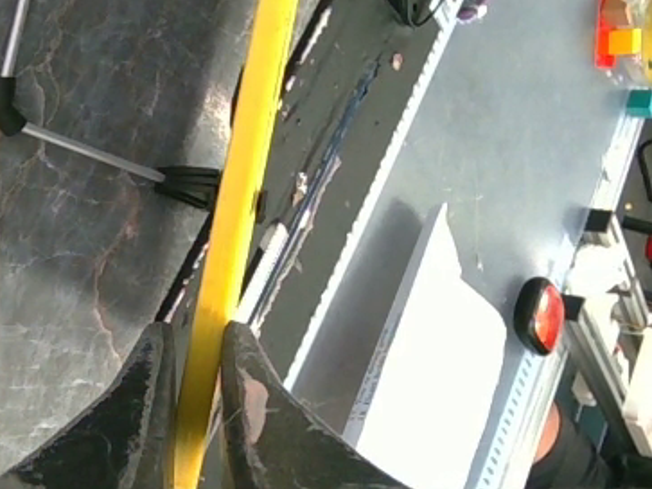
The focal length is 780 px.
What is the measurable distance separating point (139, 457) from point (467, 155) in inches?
24.07

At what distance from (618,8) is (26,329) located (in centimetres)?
76.8

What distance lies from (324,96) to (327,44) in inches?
1.29

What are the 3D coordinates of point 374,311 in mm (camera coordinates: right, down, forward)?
(33, 49, 581)

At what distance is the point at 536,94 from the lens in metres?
0.772

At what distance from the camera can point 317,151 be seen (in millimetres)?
503

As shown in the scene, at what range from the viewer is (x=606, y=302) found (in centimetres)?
94.2

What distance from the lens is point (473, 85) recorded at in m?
0.666

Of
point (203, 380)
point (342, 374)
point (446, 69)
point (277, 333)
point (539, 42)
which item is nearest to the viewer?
point (203, 380)

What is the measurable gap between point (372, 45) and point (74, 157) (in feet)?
0.845

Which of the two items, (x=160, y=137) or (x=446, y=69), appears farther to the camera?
(x=446, y=69)

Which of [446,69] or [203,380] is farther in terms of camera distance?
[446,69]

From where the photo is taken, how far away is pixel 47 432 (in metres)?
0.357

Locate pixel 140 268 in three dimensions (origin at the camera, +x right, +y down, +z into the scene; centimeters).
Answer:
(-9.6, 1.3, 39.3)

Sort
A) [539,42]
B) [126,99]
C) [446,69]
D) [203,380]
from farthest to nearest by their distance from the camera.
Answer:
[539,42] → [446,69] → [126,99] → [203,380]

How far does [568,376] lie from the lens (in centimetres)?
94.3

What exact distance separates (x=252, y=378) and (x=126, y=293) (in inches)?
11.45

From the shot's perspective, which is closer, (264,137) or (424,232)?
(264,137)

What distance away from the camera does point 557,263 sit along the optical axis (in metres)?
0.869

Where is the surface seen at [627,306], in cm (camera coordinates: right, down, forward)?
(36.3, 7.6, 101.3)

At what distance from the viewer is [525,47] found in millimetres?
740

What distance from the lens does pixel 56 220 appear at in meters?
0.347

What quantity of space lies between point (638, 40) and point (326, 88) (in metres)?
0.521
